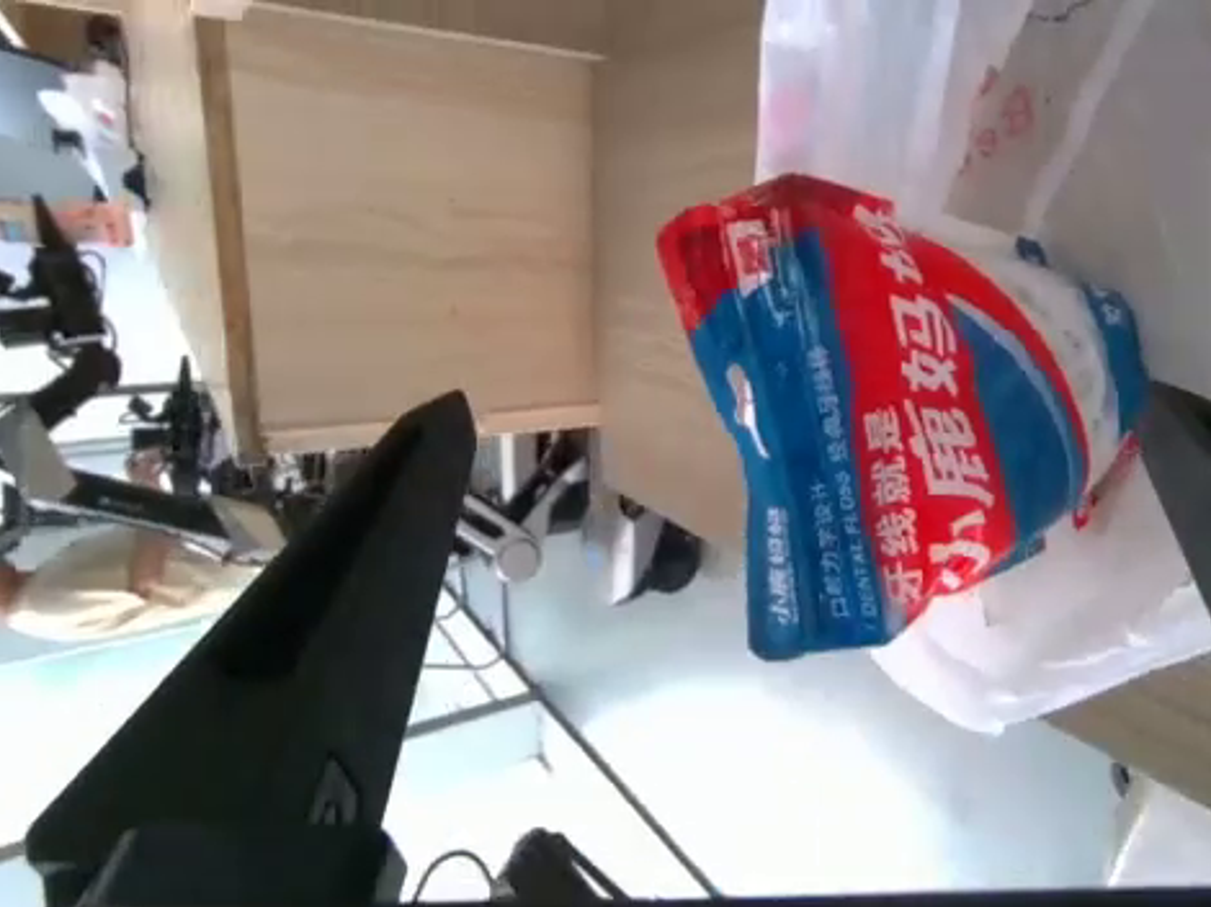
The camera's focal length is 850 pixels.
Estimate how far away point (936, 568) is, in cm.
26.8
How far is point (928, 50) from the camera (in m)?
0.266
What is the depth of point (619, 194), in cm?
61.7
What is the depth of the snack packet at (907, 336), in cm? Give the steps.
True size ≈ 13.3 cm
Opposite edges: (875, 197), (965, 586)
Size in pixels = √((965 − 875)² + (586 − 197)²) = 399 px
Depth = focal length × true size ÷ size in pixels = 850 × 13.3 ÷ 399 = 28.3 cm
